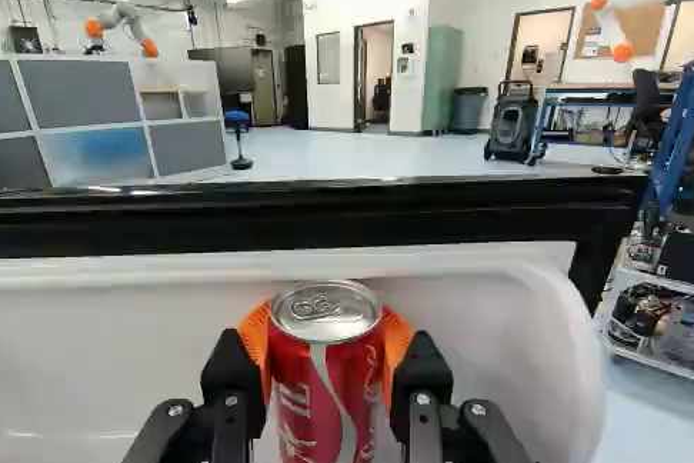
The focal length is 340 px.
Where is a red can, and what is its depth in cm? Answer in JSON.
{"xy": [330, 395], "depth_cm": 14.3}
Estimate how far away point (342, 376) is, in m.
0.141
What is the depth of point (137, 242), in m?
0.175
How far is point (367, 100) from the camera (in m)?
7.327
